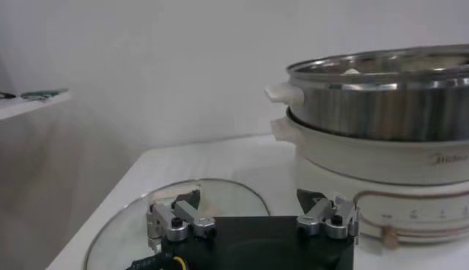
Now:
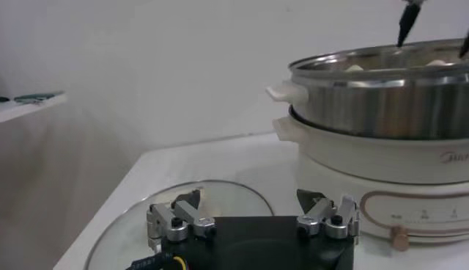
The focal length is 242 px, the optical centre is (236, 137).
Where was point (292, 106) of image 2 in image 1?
[289, 108]
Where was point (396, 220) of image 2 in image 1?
[387, 220]
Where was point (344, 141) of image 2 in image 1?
[338, 142]
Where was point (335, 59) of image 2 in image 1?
[333, 62]
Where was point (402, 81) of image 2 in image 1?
[395, 85]
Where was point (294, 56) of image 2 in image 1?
[294, 58]
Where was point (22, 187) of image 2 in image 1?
[25, 182]
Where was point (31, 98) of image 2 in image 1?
[37, 95]
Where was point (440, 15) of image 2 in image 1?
[439, 21]
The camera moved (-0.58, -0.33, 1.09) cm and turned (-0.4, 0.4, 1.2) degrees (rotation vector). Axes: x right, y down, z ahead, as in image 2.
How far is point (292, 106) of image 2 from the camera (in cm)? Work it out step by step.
Match in image 1: (289, 108)
Lens distortion: small
Corrected for the turn = (289, 108) rotated by (0.4, -0.4, -1.2) degrees = (287, 105)
Parallax in x = 287 - 292 = -5 px, too small to triangulate
Depth: about 39.3 cm
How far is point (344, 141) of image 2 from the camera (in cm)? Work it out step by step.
Match in image 1: (338, 142)
Lens distortion: small
Corrected for the turn = (338, 142) rotated by (0.4, -0.4, -1.2) degrees = (336, 138)
Parallax in x = 336 - 344 = -8 px, too small to triangulate
Depth: about 28.5 cm
